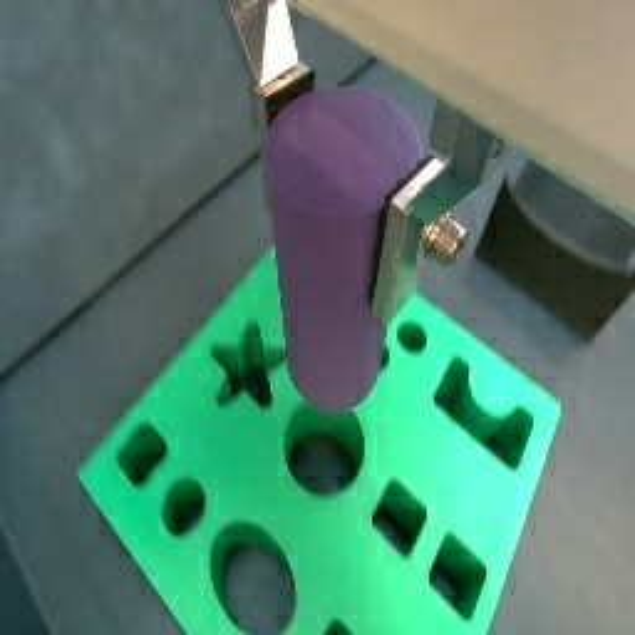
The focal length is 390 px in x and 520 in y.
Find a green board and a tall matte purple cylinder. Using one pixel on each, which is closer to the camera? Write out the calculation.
Green board: at (447, 450), depth ≈ 24.8 cm
Tall matte purple cylinder: at (333, 157), depth ≈ 11.8 cm
Comparison: 11.8 < 24.8
Answer: tall matte purple cylinder
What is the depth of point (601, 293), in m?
0.314
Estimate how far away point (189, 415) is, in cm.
25.5
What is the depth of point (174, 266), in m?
0.372
